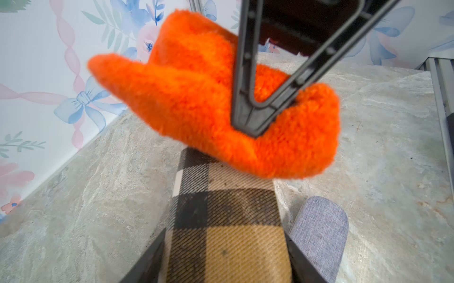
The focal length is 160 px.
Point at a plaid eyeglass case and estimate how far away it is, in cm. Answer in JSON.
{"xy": [221, 196], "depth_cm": 7.7}
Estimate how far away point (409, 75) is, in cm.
39.4
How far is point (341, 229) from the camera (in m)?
0.21
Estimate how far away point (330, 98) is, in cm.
6.0
